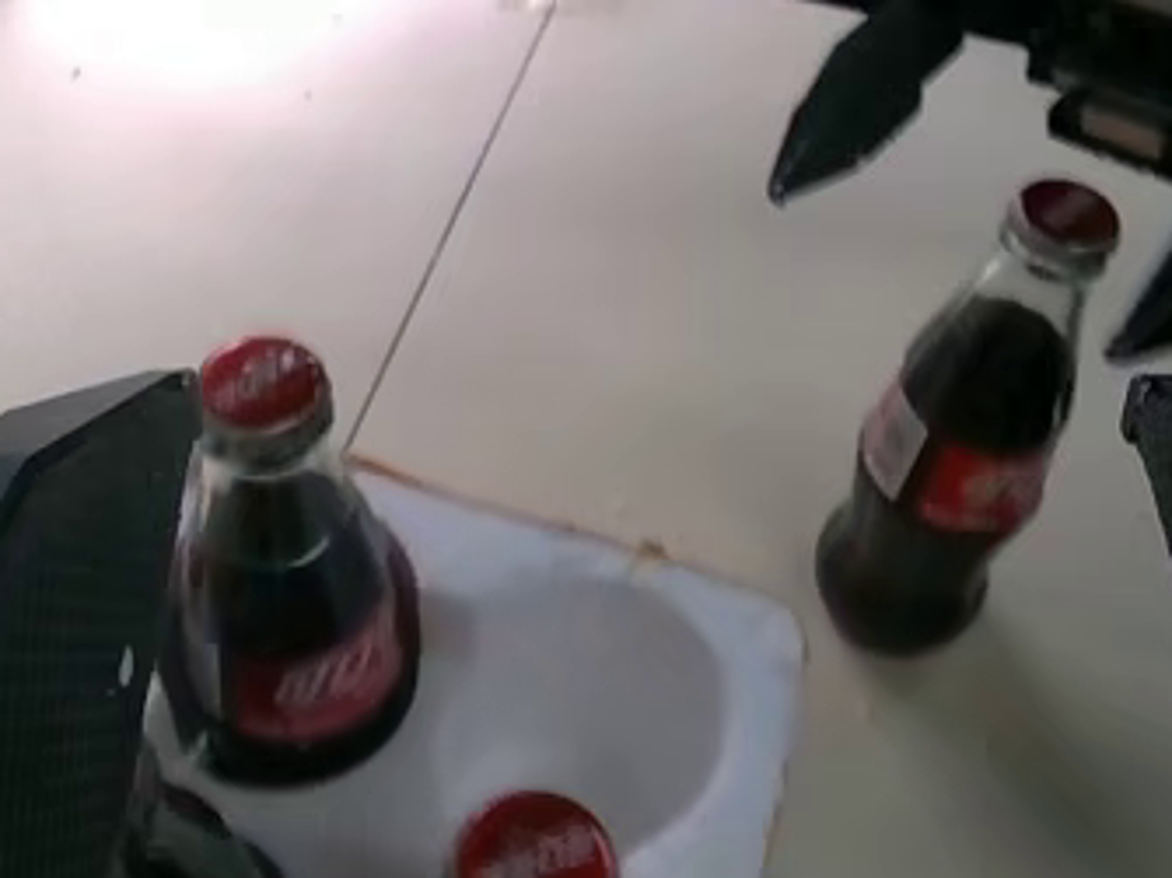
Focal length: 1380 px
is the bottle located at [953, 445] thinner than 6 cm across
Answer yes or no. Yes
